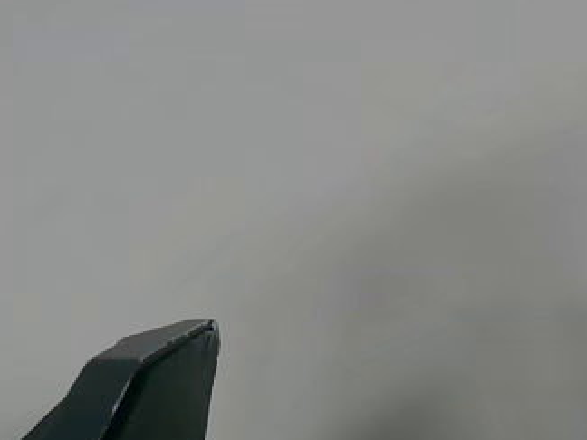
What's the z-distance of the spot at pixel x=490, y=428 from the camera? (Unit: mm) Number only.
120
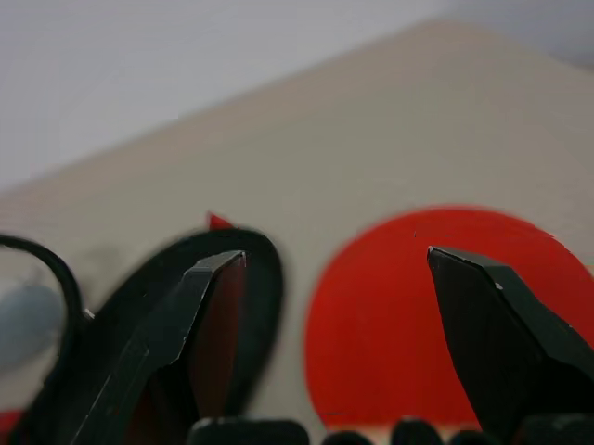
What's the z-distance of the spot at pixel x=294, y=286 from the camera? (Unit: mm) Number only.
250
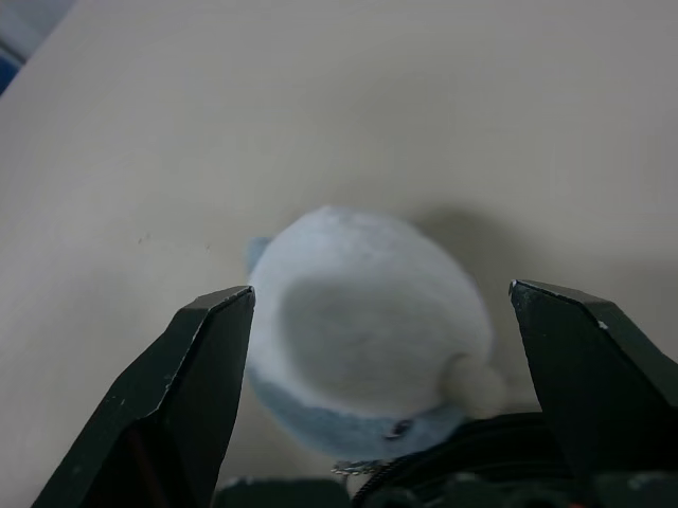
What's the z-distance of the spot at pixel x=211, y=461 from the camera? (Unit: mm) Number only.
73
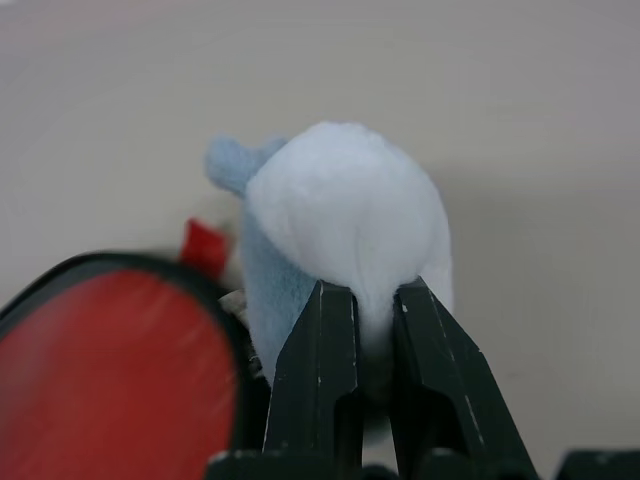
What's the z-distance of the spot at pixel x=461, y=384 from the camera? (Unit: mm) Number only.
61
